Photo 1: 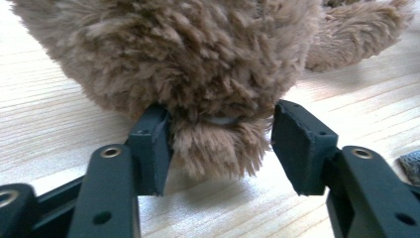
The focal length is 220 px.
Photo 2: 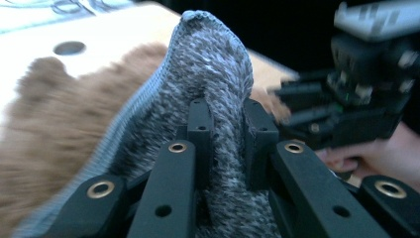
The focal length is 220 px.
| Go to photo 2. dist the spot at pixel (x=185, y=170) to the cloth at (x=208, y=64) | 2.4 in |
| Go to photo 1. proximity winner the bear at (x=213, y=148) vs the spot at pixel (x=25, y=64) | the bear at (x=213, y=148) |
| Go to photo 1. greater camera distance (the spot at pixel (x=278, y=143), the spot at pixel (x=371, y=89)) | the spot at pixel (x=371, y=89) |
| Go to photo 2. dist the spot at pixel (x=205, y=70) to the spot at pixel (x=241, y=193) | 2.4 in |
